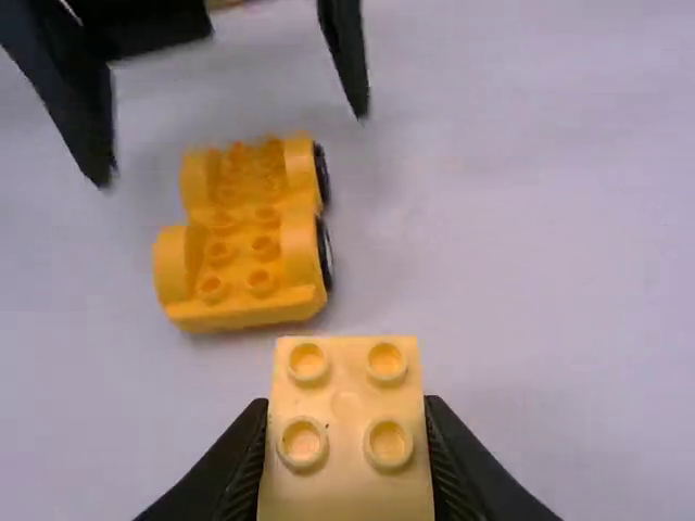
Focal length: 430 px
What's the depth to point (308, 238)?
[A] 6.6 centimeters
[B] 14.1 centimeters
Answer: B
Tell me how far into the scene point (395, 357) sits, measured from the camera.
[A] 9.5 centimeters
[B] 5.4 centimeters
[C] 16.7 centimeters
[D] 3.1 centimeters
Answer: A
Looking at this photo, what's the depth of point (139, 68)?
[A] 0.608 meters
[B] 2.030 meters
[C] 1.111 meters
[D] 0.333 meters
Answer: D
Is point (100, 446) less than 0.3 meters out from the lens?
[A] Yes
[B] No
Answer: A
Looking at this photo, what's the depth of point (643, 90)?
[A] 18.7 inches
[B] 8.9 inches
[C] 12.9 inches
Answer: B
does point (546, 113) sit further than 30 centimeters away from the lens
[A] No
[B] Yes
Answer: A
